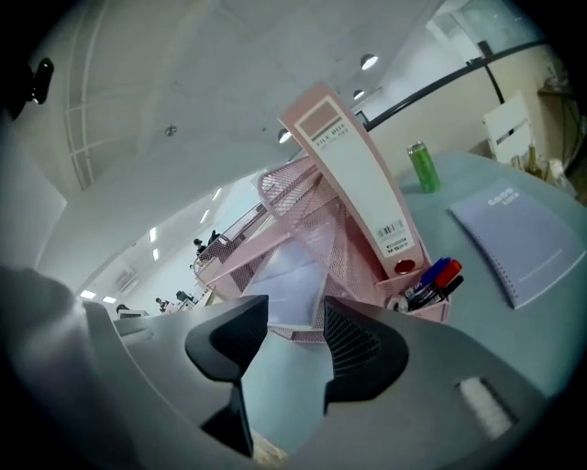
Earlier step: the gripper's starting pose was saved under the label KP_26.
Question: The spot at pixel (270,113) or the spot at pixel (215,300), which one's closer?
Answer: spot at pixel (215,300)

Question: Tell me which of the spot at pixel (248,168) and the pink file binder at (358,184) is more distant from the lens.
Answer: spot at pixel (248,168)

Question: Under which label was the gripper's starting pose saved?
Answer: The starting pose was saved under the label KP_26.

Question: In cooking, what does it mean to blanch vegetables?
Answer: It means boiling them briefly and then cooling them quickly, usually in ice water.

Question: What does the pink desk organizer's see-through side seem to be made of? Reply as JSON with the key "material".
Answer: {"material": "metal mesh"}

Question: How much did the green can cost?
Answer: Can't tell from the photo.

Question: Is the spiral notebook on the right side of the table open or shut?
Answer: The notebook is shut.

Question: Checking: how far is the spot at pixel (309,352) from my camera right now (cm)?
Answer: 23

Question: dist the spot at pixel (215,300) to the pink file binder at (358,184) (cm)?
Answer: 185

